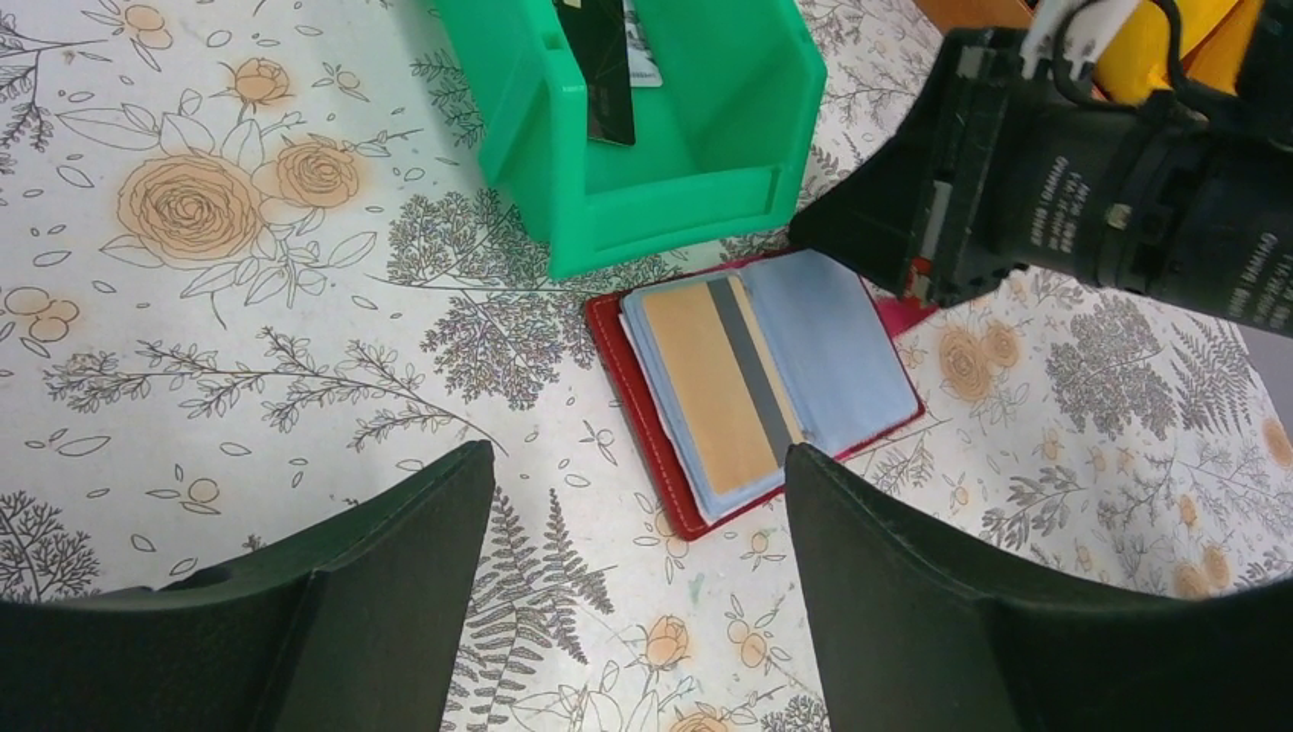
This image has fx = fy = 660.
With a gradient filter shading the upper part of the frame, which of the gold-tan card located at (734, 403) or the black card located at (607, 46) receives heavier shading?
the black card
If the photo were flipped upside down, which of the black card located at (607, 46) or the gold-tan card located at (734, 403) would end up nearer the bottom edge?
the black card
